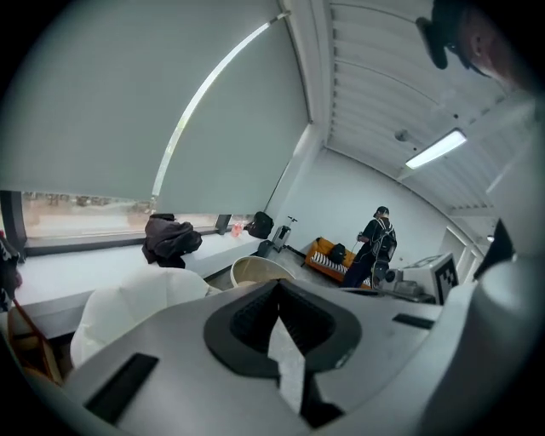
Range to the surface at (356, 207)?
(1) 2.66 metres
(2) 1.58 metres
1
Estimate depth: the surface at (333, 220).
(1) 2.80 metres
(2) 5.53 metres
1
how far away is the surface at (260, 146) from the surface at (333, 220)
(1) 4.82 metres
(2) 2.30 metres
2
